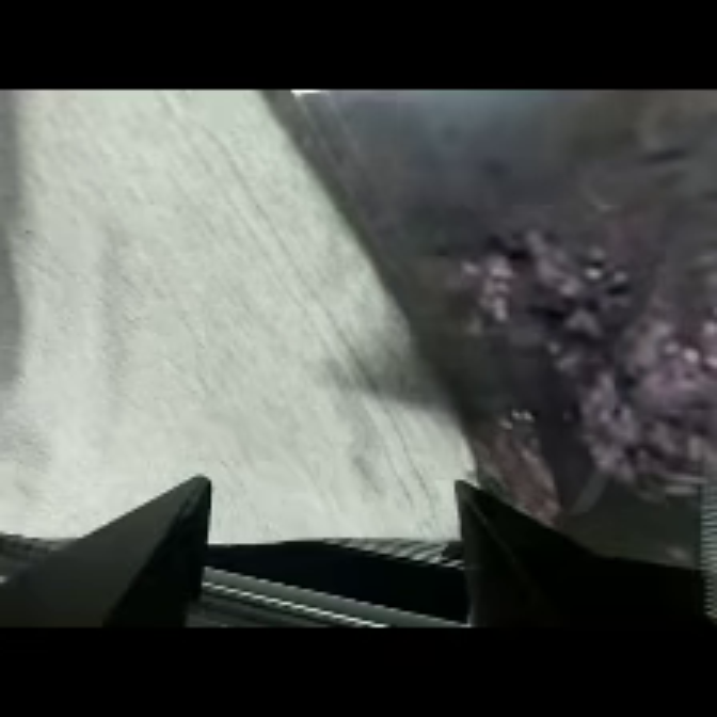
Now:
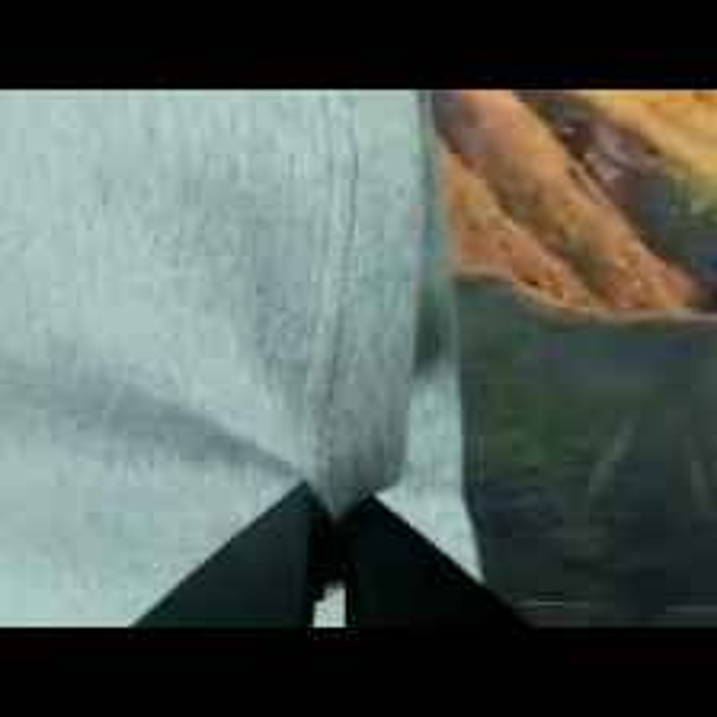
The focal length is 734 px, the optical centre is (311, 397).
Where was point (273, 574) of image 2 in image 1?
on the gripper
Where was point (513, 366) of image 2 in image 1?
out of view
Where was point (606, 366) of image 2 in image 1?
out of view
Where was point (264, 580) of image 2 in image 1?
on the gripper
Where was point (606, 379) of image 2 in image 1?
out of view
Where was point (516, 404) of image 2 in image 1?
out of view
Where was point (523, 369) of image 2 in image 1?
out of view
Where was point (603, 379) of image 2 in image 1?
out of view
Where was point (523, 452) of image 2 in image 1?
out of view
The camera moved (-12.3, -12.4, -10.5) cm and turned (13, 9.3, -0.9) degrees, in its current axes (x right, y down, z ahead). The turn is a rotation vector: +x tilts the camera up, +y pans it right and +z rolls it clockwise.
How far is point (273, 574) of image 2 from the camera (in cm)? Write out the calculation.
Same point in image 1: it moves with the camera, so can't triangulate
Depth: about 11.4 cm
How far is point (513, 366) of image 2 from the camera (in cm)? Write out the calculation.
Same point in image 1: out of view, so can't triangulate
Depth: about 22.6 cm
